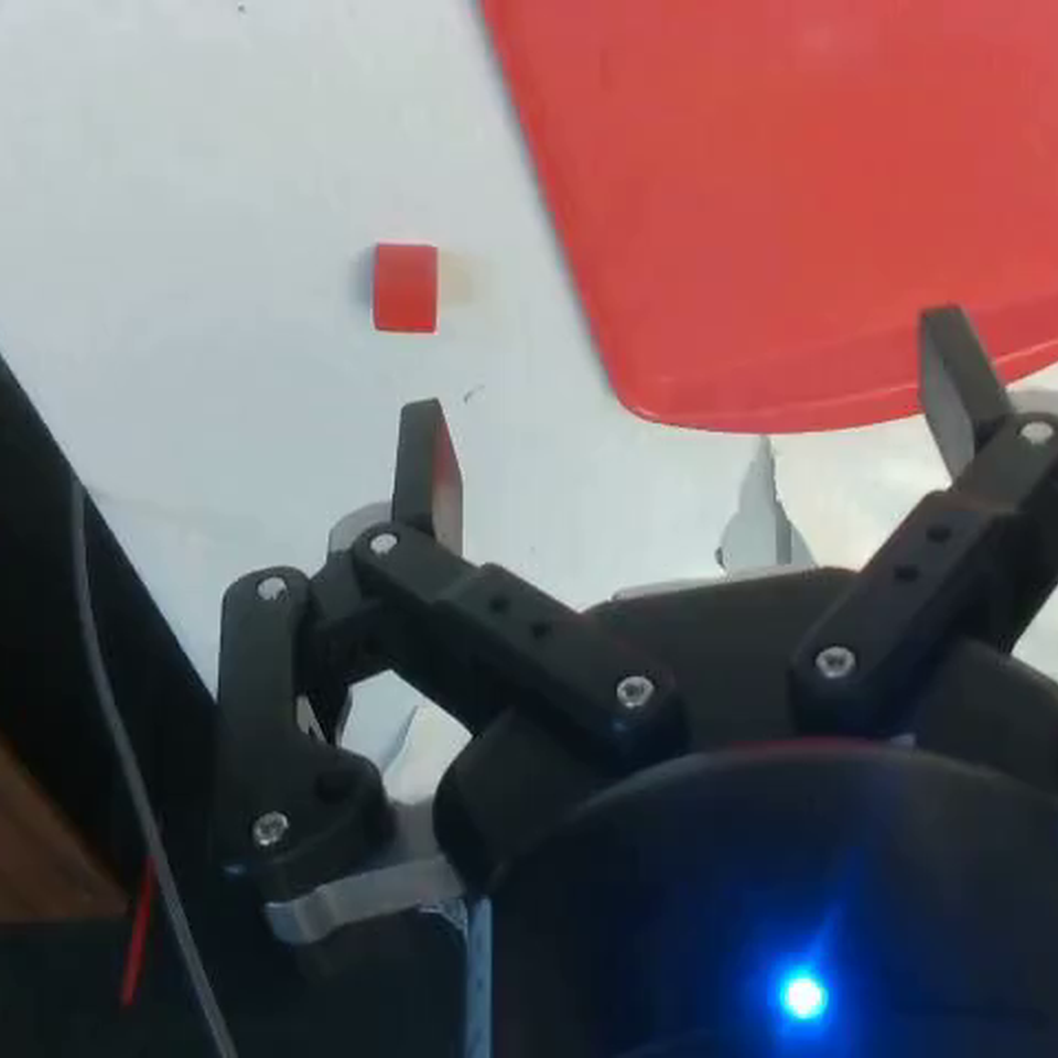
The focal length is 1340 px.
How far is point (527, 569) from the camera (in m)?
0.792
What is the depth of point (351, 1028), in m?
1.153
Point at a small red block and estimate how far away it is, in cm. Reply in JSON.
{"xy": [404, 287], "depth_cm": 60.3}
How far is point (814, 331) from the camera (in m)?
0.653
